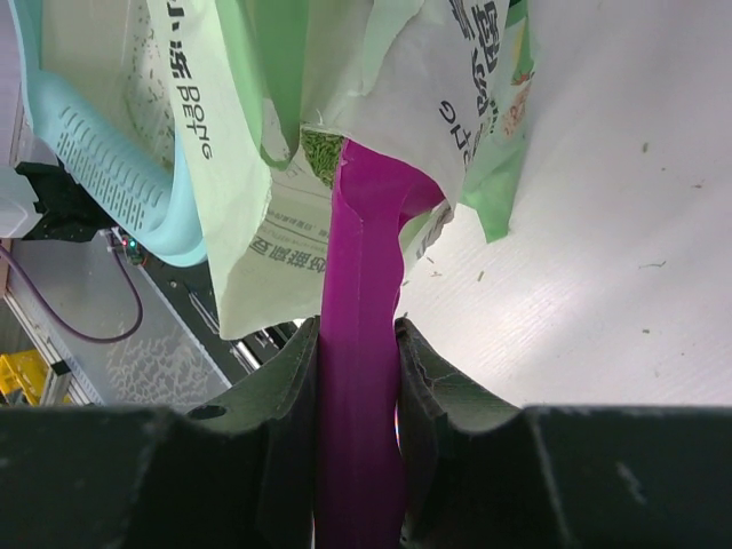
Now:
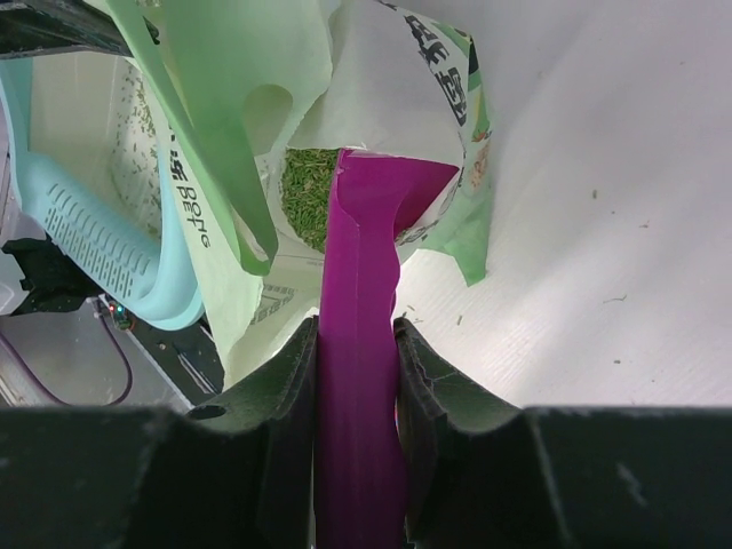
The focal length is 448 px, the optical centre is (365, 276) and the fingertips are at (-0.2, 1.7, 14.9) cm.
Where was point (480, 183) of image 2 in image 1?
[514, 131]
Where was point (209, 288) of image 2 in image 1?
[208, 207]
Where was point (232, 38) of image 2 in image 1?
out of view
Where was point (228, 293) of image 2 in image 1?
[229, 212]
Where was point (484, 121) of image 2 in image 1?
[527, 61]
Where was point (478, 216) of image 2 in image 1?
[507, 168]
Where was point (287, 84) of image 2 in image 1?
out of view
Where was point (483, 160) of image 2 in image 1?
[520, 105]
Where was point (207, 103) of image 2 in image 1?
out of view
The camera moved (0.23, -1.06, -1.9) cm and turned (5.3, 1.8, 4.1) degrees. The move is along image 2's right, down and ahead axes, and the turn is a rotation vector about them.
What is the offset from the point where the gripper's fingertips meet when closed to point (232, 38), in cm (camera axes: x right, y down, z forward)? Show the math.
In image 1: out of view, so can't triangulate
Depth: about 16.2 cm
Right of the camera = (x - centre x) * depth / focal length = (232 - 365) * 16.2 / 448 = -4.8 cm
Down from the camera = (y - centre y) * depth / focal length = (38 - 276) * 16.2 / 448 = -8.6 cm
From the fingertips = (right, down, depth) - fingertips = (-4.8, -8.6, 16.2) - (-0.2, 1.7, 14.9) = (-4.6, -10.3, 1.3) cm
Between the fingers? no
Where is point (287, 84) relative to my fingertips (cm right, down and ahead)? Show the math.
In image 1: out of view, so can't triangulate
Depth: about 16.1 cm
Right of the camera = (x - centre x) * depth / focal length = (287 - 365) * 16.1 / 448 = -2.8 cm
Down from the camera = (y - centre y) * depth / focal length = (84 - 276) * 16.1 / 448 = -6.9 cm
From the fingertips = (right, down, depth) - fingertips = (-2.8, -6.9, 16.1) - (-0.2, 1.7, 14.9) = (-2.6, -8.6, 1.2) cm
Between the fingers? no
